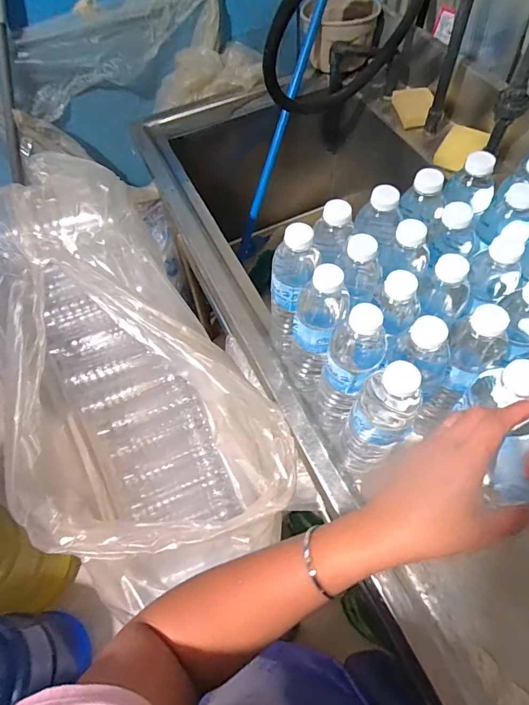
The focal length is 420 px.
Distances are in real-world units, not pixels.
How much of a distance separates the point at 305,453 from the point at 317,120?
0.882m

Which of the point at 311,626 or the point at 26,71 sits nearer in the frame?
the point at 26,71

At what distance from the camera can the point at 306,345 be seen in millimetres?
495

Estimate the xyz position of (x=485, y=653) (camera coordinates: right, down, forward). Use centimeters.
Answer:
(22.5, 30.7, 42.9)

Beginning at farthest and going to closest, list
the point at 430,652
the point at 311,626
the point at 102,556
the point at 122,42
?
1. the point at 311,626
2. the point at 122,42
3. the point at 102,556
4. the point at 430,652

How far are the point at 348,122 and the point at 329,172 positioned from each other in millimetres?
159

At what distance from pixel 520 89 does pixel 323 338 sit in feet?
1.732

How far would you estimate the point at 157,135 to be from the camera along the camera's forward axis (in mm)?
901

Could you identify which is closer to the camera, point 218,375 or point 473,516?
point 473,516

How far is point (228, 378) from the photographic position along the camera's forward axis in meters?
0.585

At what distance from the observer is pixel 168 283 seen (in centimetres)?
62.1

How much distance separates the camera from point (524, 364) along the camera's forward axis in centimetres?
36.7

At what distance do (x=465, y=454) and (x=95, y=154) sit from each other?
115.1 cm

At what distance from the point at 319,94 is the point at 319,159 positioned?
0.513ft

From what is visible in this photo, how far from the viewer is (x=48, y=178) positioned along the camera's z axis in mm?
602

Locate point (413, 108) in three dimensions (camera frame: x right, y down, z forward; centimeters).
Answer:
(30.8, -50.5, 87.4)

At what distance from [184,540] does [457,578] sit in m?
0.327

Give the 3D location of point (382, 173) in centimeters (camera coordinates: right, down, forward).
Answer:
(28.9, -43.8, 103.5)

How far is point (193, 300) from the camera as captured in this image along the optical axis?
1.458 meters

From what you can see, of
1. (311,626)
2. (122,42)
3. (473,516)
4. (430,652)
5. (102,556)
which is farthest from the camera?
(311,626)

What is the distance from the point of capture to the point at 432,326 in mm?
395

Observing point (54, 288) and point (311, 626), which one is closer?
point (54, 288)

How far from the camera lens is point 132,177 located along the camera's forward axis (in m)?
1.178
